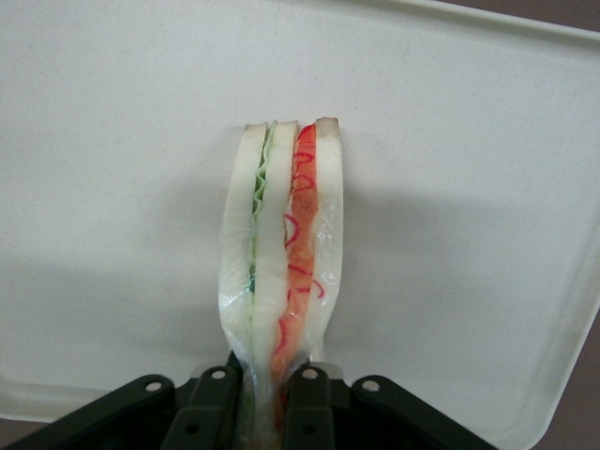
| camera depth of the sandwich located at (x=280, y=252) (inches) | 5.0 |
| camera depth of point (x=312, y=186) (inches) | 5.6 |
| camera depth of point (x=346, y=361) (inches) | 9.2 |
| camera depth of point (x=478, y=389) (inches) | 9.6 |
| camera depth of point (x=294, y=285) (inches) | 4.9 |
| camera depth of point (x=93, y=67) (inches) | 7.1 |
